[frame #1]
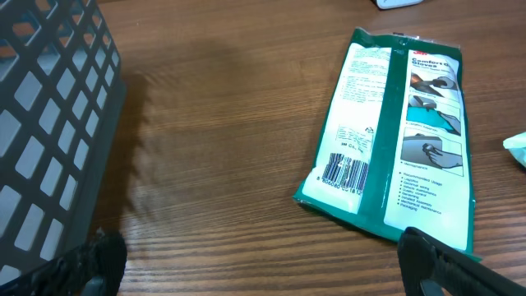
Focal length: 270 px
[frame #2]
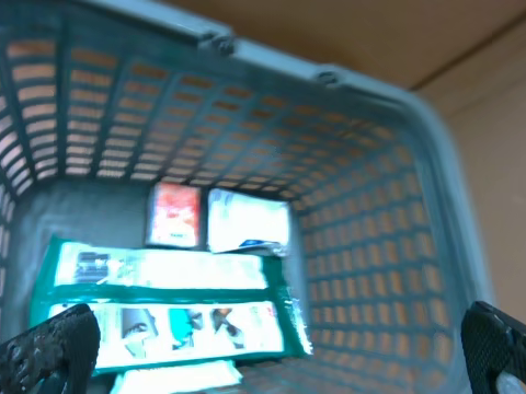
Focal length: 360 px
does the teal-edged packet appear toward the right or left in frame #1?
right

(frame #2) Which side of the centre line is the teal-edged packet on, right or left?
left

